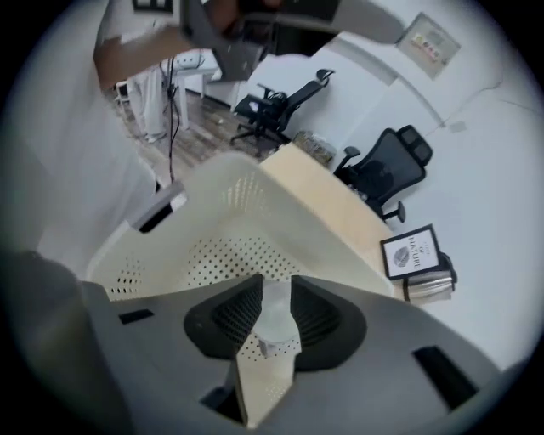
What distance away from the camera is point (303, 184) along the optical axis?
1.449 feet

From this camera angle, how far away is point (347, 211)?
451 millimetres

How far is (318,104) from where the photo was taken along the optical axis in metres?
1.211

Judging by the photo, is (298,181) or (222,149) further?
(222,149)

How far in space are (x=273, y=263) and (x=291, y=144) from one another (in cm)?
49.6

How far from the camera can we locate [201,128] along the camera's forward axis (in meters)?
1.455

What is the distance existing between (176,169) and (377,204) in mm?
2074

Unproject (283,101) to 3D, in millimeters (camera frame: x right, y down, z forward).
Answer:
(92, -1122, 1030)

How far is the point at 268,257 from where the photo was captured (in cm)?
26.1

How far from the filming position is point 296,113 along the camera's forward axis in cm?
142.7

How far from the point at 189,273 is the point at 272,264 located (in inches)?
6.55

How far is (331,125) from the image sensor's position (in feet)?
4.309

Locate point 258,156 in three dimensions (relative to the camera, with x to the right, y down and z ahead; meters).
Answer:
(-0.189, -0.709, 1.496)

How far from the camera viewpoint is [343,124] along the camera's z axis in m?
1.220

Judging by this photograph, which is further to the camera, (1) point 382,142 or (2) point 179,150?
(2) point 179,150

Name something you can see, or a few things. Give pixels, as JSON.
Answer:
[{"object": "basket", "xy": [239, 196]}, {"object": "pale whitish cup", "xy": [272, 317]}]

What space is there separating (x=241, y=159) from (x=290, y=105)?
131.8 cm

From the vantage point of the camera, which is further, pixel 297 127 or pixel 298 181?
pixel 297 127
